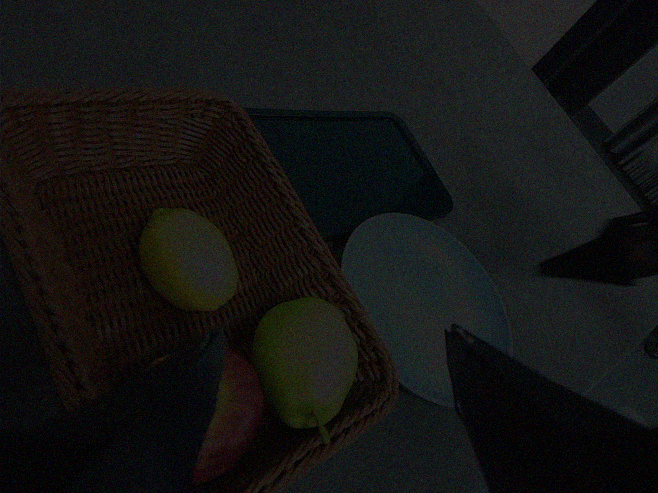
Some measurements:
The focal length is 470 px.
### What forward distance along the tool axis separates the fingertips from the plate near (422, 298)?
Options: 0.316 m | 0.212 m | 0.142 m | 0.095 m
0.316 m

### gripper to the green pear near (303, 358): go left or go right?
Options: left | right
left

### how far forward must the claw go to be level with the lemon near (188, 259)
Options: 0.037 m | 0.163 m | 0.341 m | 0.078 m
0.163 m

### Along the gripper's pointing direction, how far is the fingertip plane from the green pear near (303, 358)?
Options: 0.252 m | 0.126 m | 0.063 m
0.126 m

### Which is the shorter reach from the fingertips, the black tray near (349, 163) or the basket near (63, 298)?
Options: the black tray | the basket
the basket

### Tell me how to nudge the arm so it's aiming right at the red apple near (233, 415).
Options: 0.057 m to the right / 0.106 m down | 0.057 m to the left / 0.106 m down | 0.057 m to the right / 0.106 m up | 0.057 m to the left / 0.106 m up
0.057 m to the left / 0.106 m down

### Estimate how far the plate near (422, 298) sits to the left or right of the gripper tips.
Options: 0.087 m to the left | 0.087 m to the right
0.087 m to the right

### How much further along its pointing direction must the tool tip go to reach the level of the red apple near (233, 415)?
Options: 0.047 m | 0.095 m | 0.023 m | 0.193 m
0.095 m

